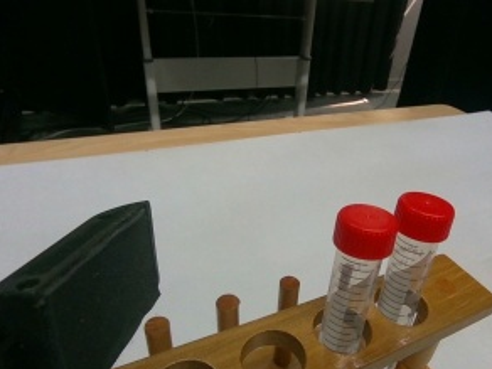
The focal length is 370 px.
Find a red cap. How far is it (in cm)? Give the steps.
Location: (366, 224)
Edges: (335, 226), (395, 238)
Size in pixels = √((395 - 335)² + (238 - 226)²) = 61 px
Actual size ≈ 2.0 cm
Distance from the camera = focal length × actual size / size in pixels = 370 × 2.0 / 61 = 12.1 cm
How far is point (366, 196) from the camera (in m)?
0.387
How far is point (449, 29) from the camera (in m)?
1.340
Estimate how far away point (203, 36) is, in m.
1.866
